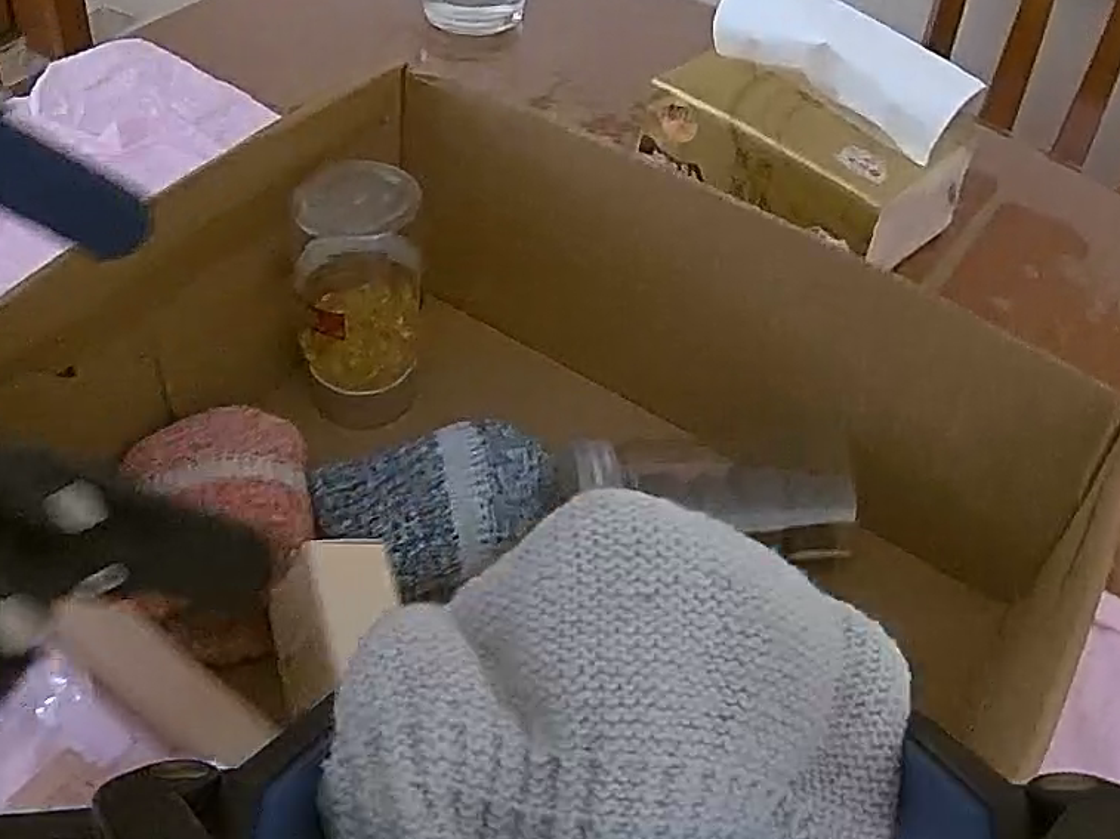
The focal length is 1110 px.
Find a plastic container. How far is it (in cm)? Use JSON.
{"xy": [357, 256], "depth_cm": 33.6}
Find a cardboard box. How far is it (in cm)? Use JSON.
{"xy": [743, 130], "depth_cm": 47.2}
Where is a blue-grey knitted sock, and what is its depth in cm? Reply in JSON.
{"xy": [447, 497], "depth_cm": 33.0}
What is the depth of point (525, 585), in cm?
11.6
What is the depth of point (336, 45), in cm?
59.0
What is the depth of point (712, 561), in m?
0.119
